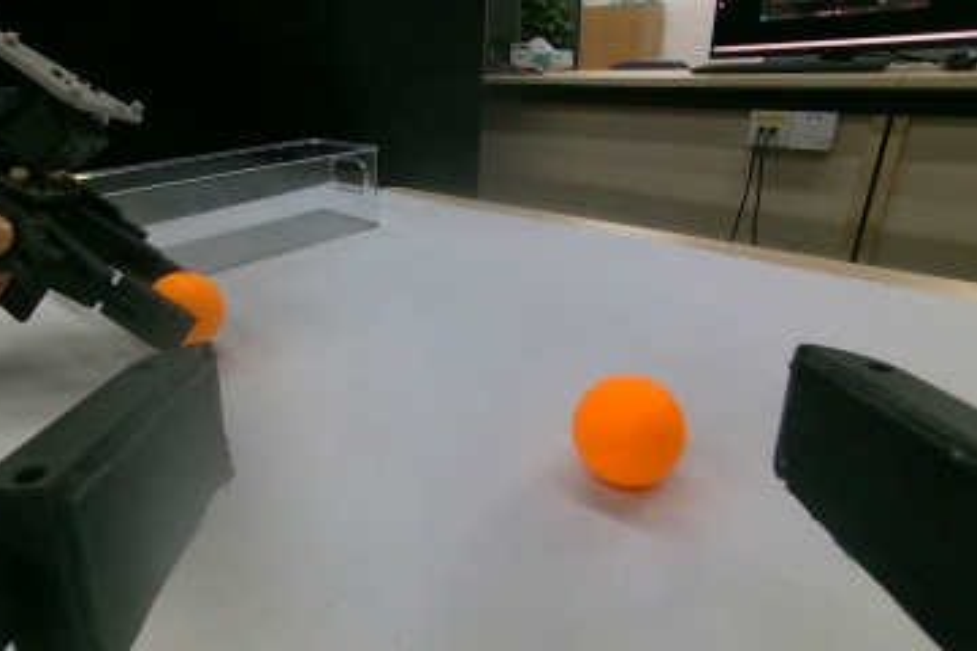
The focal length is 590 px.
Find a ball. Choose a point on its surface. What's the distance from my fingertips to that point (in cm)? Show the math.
Where the fingertips would meet: at (490, 359), depth ≈ 11.2 cm
Ball: at (628, 432), depth ≈ 19.6 cm
Ahead = object depth - fingertip depth = 19.6 - 11.2 = 8.4 cm
Right of the fingertips ≈ 5.3 cm
Down from the fingertips ≈ 2.9 cm
Distance = √(ahead² + right² + down²) = √(8.4² + 5.3² + 2.9²) = 10.3 cm
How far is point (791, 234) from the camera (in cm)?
139.7
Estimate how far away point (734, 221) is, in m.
1.472
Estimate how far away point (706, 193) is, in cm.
149.3
